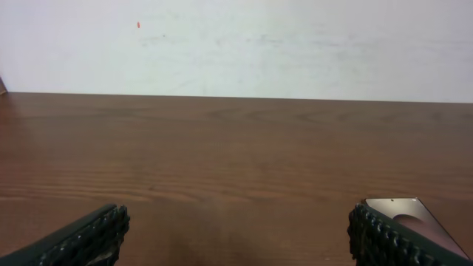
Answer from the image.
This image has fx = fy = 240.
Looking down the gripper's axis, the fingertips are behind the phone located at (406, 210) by 16.2 cm.
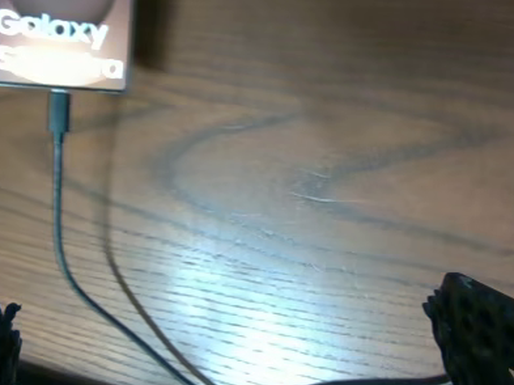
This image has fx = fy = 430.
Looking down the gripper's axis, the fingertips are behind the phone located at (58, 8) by 17.0 cm.
